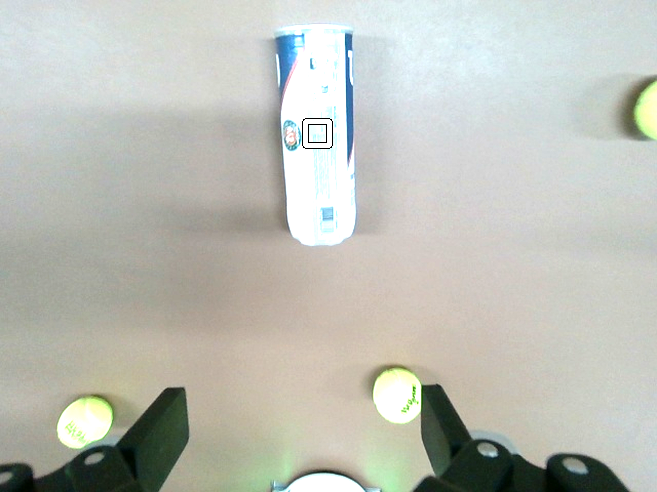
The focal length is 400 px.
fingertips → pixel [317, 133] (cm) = 27
